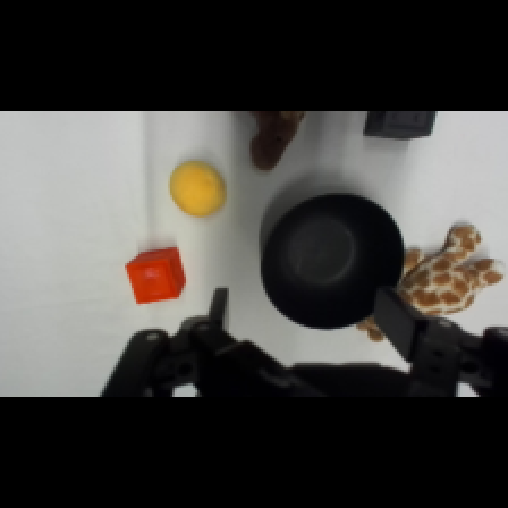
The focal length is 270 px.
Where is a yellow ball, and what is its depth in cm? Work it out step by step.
Location: (198, 187)
Opposite edges: (171, 189), (225, 189)
Apparent size = 225 - 171 = 54 px
Actual size ~ 6.2 cm
Distance from the camera = focal length * actual size / apparent size = 270 * 6.2 / 54 = 31.0 cm
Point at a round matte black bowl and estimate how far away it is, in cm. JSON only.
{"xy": [332, 259], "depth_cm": 39.2}
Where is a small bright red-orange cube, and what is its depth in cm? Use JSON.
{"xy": [155, 275], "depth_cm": 34.4}
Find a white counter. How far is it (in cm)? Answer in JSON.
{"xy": [69, 205], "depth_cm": 36.7}
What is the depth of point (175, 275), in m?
0.356
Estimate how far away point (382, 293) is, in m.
0.142
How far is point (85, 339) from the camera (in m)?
0.428
